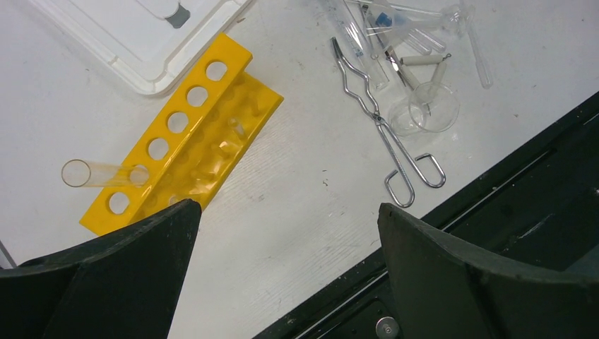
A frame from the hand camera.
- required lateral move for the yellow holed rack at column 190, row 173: left
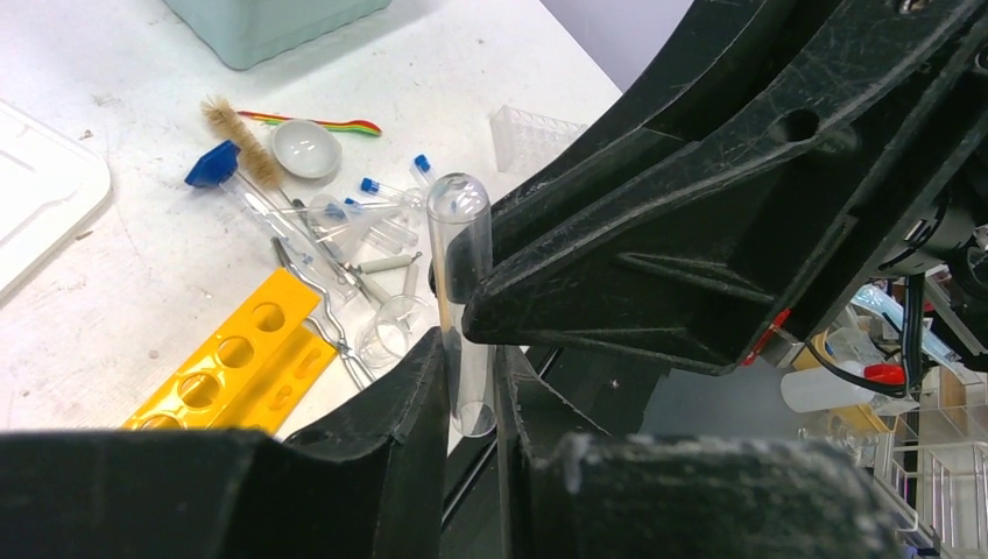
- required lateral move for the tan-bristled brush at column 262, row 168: left
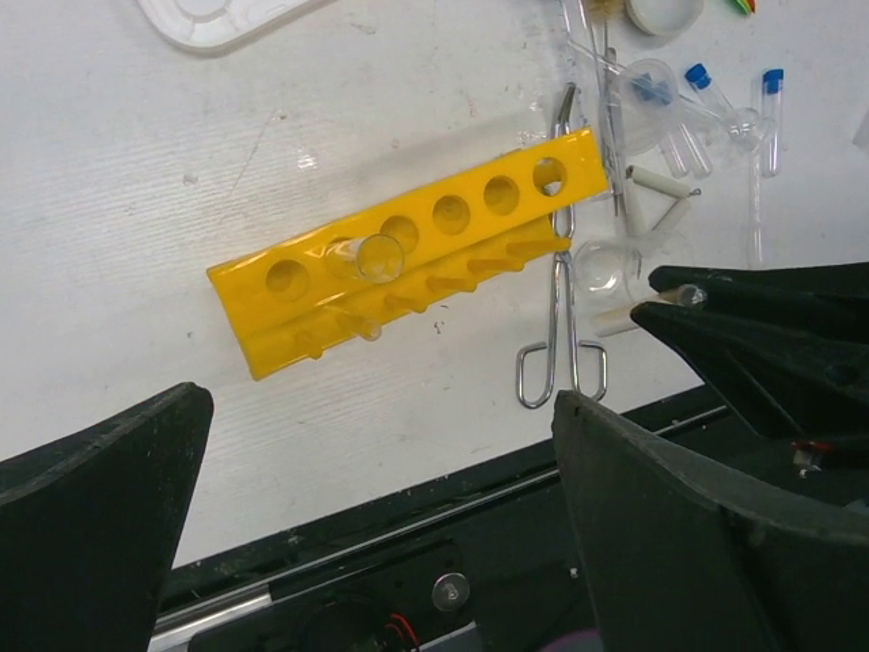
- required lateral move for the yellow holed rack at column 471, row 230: right
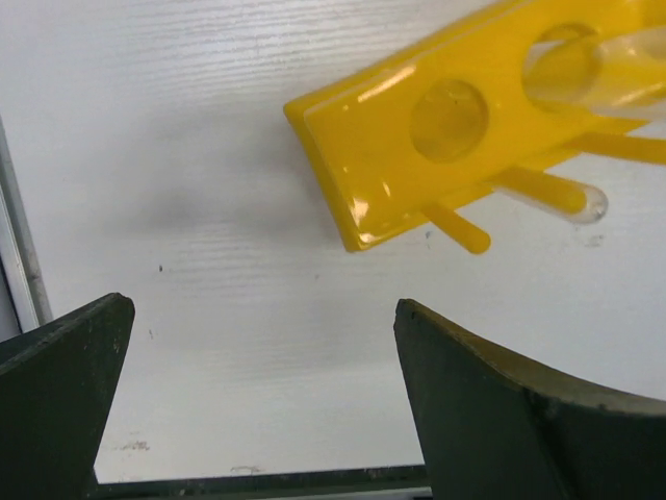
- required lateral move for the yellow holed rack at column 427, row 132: right
